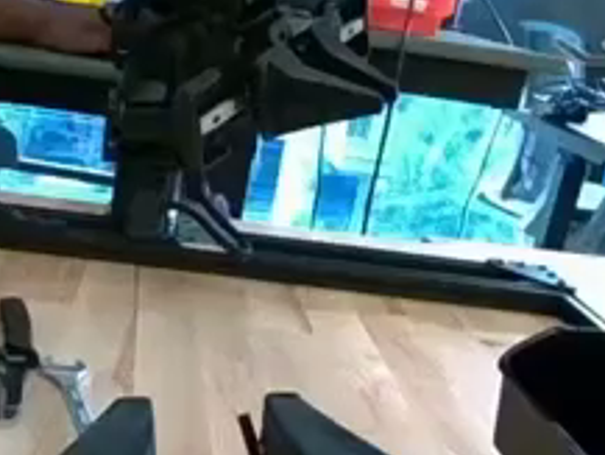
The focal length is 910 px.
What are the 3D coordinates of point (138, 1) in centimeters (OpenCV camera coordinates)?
(-11.9, -16.2, 64.7)

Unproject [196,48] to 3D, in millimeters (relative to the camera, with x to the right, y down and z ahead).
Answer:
(-74, -120, 616)

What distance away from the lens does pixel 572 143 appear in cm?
258.4

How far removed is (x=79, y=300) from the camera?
0.653 m

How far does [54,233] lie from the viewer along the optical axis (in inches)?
29.14

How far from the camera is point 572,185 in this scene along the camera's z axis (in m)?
2.739

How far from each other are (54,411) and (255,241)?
0.364 metres

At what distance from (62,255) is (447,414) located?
338mm

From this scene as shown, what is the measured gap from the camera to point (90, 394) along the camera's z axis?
1.679 ft

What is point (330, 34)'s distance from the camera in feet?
1.978

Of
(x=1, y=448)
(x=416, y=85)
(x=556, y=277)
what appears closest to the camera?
(x=1, y=448)

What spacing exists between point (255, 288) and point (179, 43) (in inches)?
8.71

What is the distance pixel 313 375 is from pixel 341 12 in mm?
244

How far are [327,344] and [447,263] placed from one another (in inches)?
9.67

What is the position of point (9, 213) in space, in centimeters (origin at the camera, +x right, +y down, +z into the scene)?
(-24.6, -1.2, 73.2)

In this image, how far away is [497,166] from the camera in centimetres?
320.7

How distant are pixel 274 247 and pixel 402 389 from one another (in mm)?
250

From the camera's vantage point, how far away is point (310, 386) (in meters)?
0.588

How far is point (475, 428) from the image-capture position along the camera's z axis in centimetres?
57.8

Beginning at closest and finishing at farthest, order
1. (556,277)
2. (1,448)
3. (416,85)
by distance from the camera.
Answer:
1. (1,448)
2. (556,277)
3. (416,85)

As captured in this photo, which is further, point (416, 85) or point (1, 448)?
point (416, 85)
